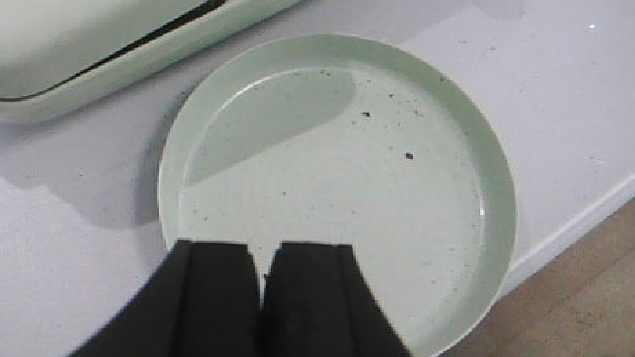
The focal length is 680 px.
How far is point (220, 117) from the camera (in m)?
0.376
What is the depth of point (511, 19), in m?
0.425
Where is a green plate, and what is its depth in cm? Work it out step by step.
Position in the image: (333, 139)
Edge pixels: (187, 101), (511, 252)
Size in the image = sqrt((511 - 187)^2 + (252 - 101)^2) = 357 px
True size ≈ 18.4 cm
Depth = focal length * true size / size in the image = 680 * 18.4 / 357 = 35.0 cm
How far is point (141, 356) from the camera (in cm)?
7.9
